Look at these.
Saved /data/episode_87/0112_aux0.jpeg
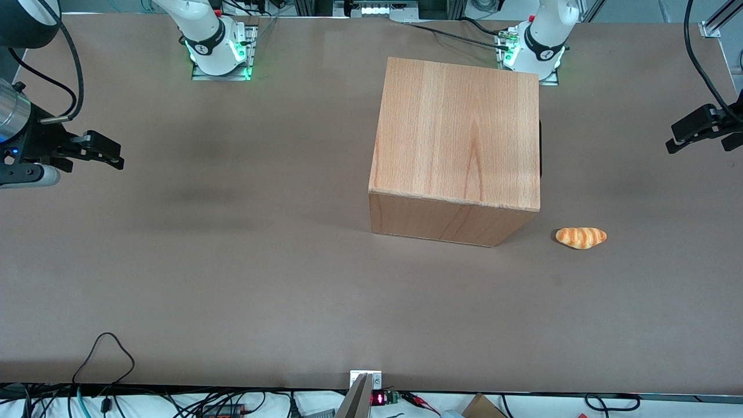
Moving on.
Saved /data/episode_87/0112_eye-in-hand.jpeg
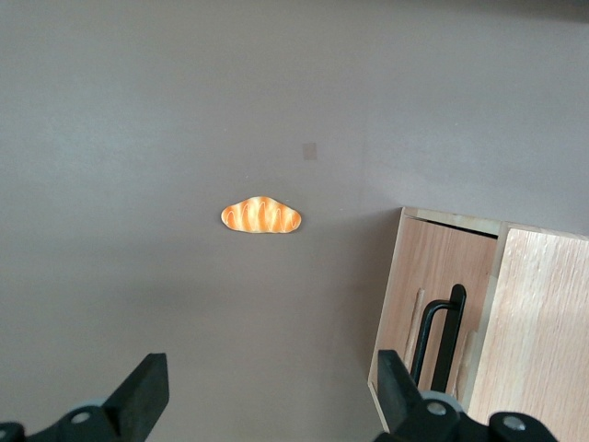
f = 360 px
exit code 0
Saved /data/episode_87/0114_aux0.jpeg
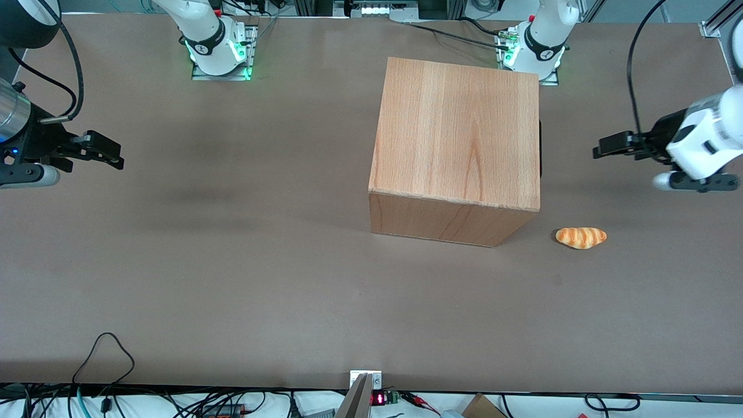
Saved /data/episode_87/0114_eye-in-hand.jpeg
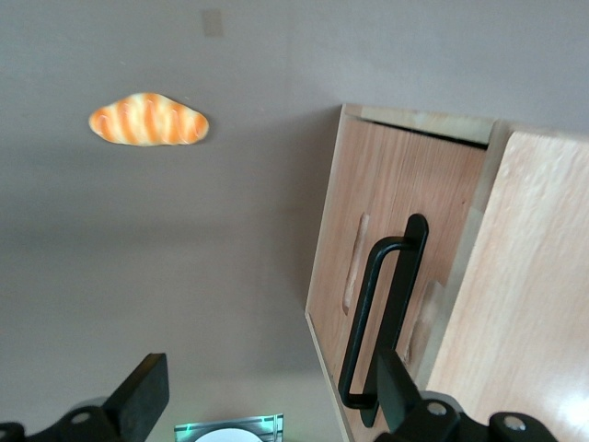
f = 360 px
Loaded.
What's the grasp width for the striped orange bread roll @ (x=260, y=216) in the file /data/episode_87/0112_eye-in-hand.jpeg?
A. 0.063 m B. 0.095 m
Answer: A. 0.063 m
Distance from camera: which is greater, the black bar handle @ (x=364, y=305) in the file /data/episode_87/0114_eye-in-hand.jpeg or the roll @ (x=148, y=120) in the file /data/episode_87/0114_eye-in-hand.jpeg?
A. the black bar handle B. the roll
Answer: B. the roll
